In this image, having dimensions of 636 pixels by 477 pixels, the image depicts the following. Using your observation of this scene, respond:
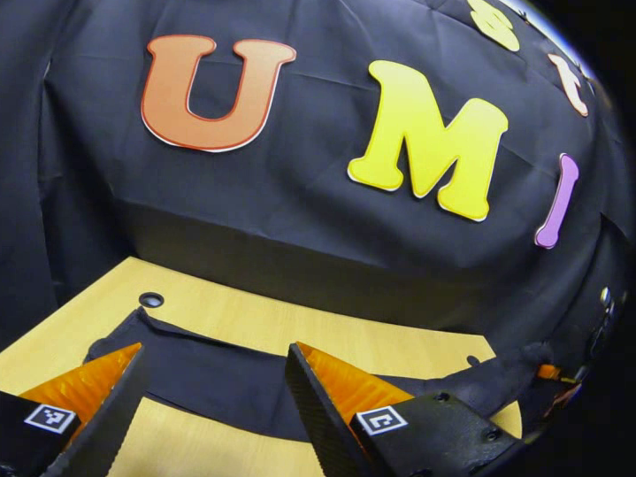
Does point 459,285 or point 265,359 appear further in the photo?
point 459,285

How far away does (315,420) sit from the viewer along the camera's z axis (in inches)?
3.76

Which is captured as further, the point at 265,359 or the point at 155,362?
the point at 265,359

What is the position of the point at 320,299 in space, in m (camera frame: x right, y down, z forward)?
(0.012, 0.166, 0.674)

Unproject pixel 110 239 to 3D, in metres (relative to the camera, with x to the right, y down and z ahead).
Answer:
(-0.534, 0.003, 0.591)

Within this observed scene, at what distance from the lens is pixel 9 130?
0.293 metres

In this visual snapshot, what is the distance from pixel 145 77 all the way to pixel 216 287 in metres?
0.589

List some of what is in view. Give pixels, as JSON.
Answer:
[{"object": "wooden table", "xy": [210, 472]}]

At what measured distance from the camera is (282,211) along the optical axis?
561mm

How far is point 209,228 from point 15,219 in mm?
504

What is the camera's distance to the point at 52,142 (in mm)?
413

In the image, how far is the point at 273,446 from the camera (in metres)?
0.286

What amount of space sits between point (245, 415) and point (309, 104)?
600mm

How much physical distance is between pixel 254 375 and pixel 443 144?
0.593 m

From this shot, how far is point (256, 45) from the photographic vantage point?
439mm

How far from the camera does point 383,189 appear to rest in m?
0.551

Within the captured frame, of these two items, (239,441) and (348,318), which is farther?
(348,318)

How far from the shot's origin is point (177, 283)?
596mm
